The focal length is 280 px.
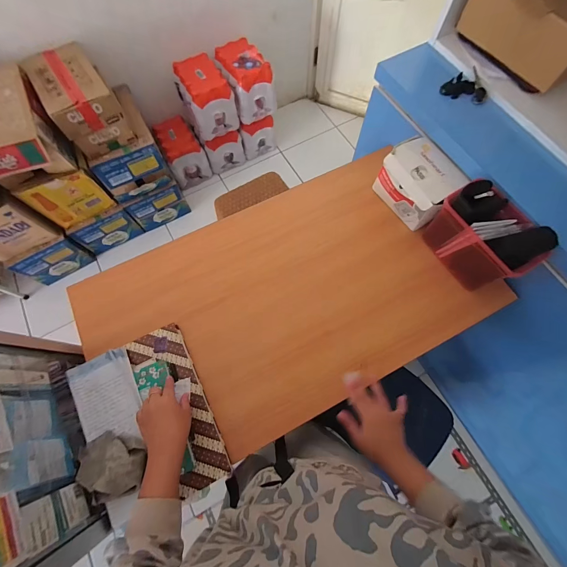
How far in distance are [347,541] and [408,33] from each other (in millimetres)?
1804

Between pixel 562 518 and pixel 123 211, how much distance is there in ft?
7.428

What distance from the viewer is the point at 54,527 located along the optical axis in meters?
0.402

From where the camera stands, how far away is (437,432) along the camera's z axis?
82.5 cm

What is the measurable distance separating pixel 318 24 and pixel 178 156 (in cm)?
100.3

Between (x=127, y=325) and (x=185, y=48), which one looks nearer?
(x=127, y=325)

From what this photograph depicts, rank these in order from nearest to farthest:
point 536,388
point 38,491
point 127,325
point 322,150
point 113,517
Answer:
point 38,491, point 113,517, point 127,325, point 536,388, point 322,150

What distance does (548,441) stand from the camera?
1.174 m

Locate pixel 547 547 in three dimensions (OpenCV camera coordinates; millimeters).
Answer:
(1060, 1060, 1138)

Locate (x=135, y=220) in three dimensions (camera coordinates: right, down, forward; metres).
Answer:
(-0.729, -0.312, 1.398)

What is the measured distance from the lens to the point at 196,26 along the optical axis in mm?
1328

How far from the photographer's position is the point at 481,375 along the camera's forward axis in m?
1.219

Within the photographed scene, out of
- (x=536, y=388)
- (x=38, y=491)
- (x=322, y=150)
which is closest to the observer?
(x=38, y=491)

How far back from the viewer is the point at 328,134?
1.737 meters

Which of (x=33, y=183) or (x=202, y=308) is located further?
(x=33, y=183)

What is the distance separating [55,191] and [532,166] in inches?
60.28

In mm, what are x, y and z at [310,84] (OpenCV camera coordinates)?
(173, -1255, 1785)

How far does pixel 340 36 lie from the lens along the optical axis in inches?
57.95

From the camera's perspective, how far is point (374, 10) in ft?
4.342

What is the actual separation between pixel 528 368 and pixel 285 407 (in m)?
1.207

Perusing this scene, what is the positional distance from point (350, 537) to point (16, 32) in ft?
5.627

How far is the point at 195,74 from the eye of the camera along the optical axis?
4.141ft

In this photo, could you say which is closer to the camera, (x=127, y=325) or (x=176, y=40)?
(x=127, y=325)
